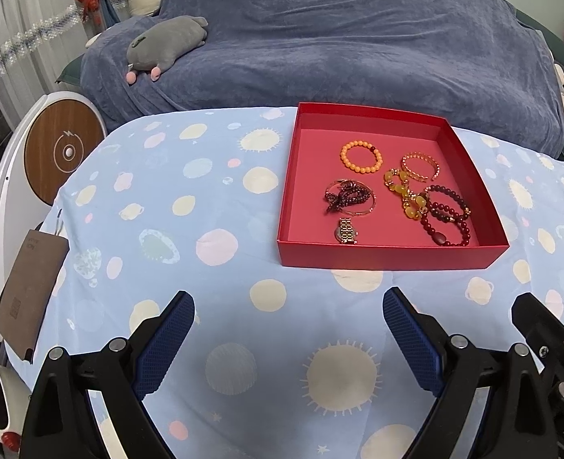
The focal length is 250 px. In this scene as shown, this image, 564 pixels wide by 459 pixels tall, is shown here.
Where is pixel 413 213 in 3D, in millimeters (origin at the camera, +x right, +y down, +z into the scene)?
(154, -18, 267)

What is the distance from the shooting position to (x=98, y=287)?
0.801 feet

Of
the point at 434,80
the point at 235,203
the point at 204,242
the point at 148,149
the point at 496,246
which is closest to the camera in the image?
the point at 496,246

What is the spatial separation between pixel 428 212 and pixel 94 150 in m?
0.65

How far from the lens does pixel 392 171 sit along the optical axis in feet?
1.00

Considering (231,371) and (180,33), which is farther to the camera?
(180,33)

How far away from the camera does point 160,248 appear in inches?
10.74

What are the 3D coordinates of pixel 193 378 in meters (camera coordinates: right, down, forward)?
(-0.081, 0.135, 0.189)

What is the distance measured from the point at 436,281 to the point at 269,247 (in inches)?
7.15

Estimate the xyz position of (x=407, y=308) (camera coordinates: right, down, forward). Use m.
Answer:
(0.048, 0.031, 0.084)

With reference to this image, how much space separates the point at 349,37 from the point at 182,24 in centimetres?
75.7

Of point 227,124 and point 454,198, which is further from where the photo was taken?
point 227,124

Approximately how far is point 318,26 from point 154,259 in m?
1.13

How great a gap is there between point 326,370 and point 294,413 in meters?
0.05

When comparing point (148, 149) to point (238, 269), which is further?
point (148, 149)

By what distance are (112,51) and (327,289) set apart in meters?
1.25

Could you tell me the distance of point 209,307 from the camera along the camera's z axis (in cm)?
23.0

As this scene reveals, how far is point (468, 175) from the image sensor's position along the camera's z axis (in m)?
0.26

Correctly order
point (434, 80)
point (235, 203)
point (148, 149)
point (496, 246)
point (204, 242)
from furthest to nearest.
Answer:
point (434, 80)
point (148, 149)
point (235, 203)
point (204, 242)
point (496, 246)

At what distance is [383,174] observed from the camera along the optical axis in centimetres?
31.1

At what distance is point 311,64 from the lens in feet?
2.30

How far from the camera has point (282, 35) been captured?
89.3 centimetres

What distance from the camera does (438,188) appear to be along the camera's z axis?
0.28 meters
